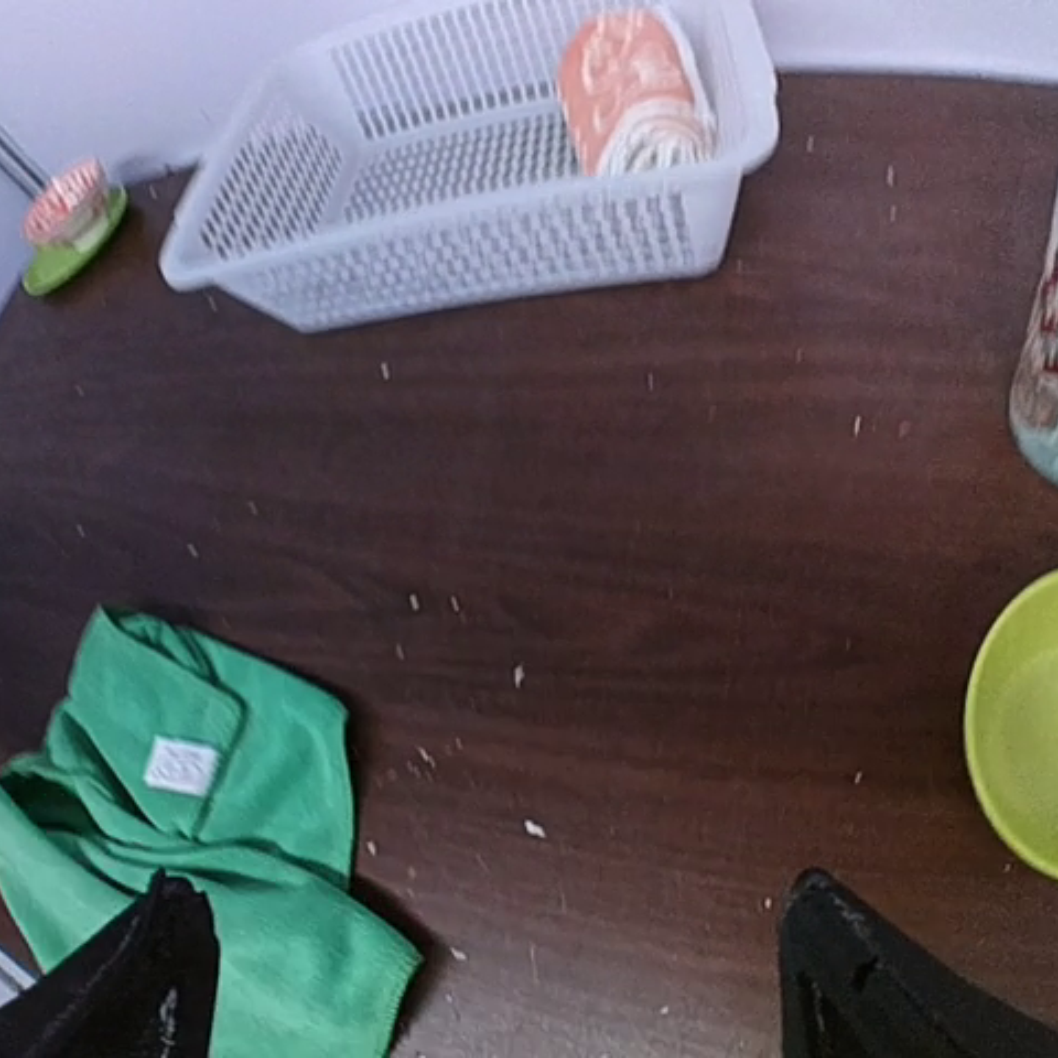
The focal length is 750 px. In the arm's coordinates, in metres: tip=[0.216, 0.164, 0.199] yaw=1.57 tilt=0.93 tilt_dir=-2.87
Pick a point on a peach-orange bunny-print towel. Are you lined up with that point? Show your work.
Peach-orange bunny-print towel: pixel (638, 111)
Where the gripper would land, going straight down: (667, 884)
Error right in the image: about 0.044 m (measured in the arm's xy plane; from this camera angle, the point appears left of the landing spot)
Error up in the image: about 0.375 m
Image right, in the arm's axes = (cos(yaw), sin(yaw)) = (cos(1.57), sin(1.57)) = (0.001, 1.000)
Image up, in the arm's axes = (-sin(yaw), cos(yaw)) = (-1.000, 0.001)
Move = error right * image right + error up * image up = 0.044 * (0.001, 1.000) + 0.375 * (-1.000, 0.001) = (-0.375, 0.044) m
Goal = tip + move = (0.216, 0.164) + (-0.375, 0.044) = (-0.159, 0.208) m
Distance to move = sqrt((-0.375)^2 + 0.044^2) = 0.378 m
Lined up (within 0.02 m)? 0.378 >= 0.02, so no
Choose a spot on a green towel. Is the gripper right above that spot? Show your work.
Green towel: pixel (192, 761)
Where the gripper would land, going straight down: (667, 884)
Error right in the image: about -0.218 m
Error up in the image: about 0.057 m
Image right, in the arm's axes = (cos(yaw), sin(yaw)) = (cos(1.57), sin(1.57)) = (0.001, 1.000)
Image up, in the arm's axes = (-sin(yaw), cos(yaw)) = (-1.000, 0.001)
Move = error right * image right + error up * image up = -0.218 * (0.001, 1.000) + 0.057 * (-1.000, 0.001) = (-0.057, -0.218) m
Goal = tip + move = (0.216, 0.164) + (-0.057, -0.218) = (0.159, -0.054) m
Distance to move = sqrt((-0.057)^2 + (-0.218)^2) = 0.225 m
Lined up (within 0.02 m)? 0.225 >= 0.02, so no
